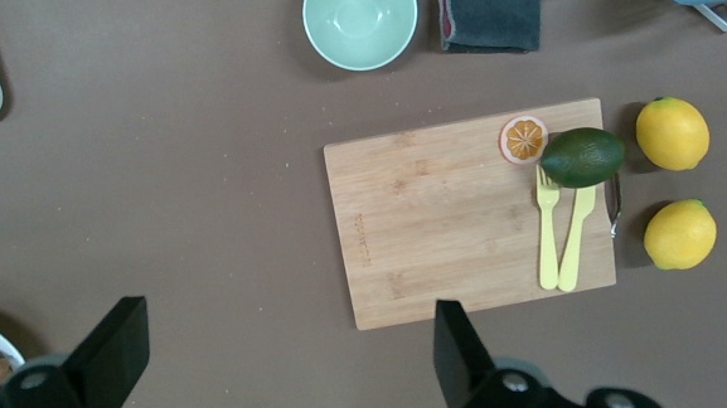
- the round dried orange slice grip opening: 6 centimetres
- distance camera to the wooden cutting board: 58 centimetres
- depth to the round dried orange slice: 56 centimetres
